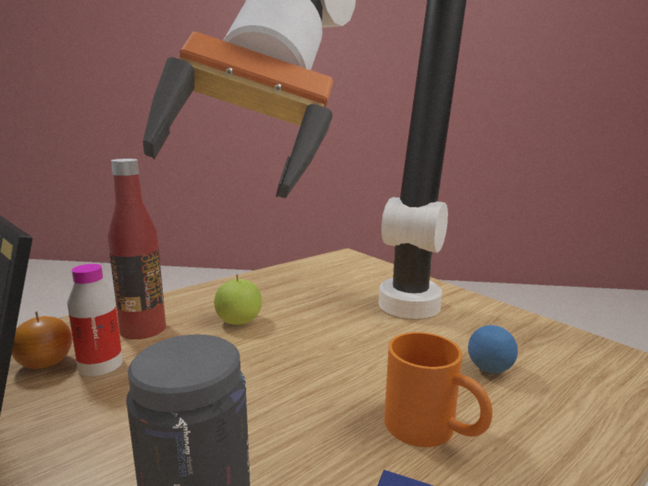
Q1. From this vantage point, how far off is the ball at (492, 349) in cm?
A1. 50.1

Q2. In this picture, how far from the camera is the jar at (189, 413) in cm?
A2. 23.9

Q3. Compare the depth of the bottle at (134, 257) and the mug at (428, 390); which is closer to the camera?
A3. mug

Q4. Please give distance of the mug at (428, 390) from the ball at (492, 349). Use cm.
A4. 14.6

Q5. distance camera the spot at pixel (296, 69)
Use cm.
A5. 31.5

